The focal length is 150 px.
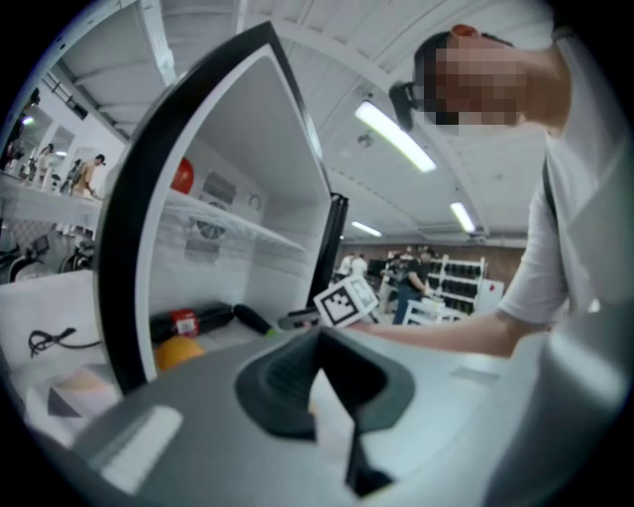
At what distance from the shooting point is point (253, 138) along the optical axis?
0.665 feet

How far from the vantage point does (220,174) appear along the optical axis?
274mm

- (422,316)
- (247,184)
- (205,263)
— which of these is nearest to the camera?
(205,263)

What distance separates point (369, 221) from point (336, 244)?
435.3 centimetres

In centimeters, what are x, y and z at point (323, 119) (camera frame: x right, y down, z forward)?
(7.1, -183.3, 163.1)

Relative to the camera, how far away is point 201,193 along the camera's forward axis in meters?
0.25

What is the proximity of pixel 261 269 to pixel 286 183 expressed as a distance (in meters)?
0.26

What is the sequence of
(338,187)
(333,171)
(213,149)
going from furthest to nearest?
(338,187) → (333,171) → (213,149)

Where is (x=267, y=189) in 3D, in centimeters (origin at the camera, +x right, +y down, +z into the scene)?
(-14.7, -18.5, 40.3)

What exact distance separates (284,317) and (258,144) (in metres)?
0.34

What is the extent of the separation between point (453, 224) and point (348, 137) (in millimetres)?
3422

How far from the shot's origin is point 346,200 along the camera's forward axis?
0.43m

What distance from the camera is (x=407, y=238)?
14.257 ft

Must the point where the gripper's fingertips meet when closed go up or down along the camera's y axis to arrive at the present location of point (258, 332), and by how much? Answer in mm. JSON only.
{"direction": "down", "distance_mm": 162}

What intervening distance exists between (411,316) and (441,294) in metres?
1.90

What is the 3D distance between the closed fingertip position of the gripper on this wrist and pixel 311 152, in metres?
0.26

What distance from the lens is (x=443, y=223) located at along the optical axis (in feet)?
10.80

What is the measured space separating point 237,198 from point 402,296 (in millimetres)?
2630

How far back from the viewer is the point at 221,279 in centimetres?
35.1

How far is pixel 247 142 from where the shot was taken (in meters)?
0.21

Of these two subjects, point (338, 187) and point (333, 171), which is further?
point (338, 187)

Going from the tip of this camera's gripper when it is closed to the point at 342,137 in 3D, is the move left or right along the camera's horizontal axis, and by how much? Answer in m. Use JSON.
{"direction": "right", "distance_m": 0.352}

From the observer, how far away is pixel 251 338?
324mm

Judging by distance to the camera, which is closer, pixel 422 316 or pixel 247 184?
pixel 247 184

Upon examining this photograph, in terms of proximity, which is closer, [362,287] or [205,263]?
[362,287]

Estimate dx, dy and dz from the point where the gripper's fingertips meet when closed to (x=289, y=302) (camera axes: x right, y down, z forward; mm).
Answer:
(-90, 90, 304)

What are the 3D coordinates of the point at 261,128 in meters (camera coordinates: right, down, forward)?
(-0.087, -0.191, 0.180)
